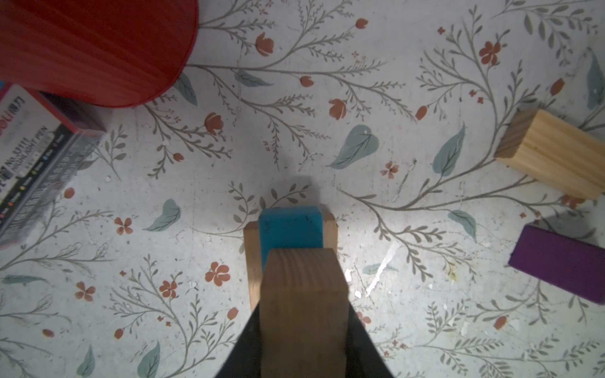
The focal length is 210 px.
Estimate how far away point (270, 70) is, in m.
0.129
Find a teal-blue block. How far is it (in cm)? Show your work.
Position in the image: (290, 227)
Endpoints: (260, 240), (322, 235)
Apparent size = √((322 − 260)² + (240 − 235)²) = 62 px
Actual size ≈ 2.9 cm
Depth = focal length × actual size ÷ apparent size = 210 × 2.9 ÷ 62 = 9.8 cm
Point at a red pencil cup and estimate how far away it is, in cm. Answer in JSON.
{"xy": [104, 53], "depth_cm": 8.7}
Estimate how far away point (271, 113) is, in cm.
13.3
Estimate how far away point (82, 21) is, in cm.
7.5
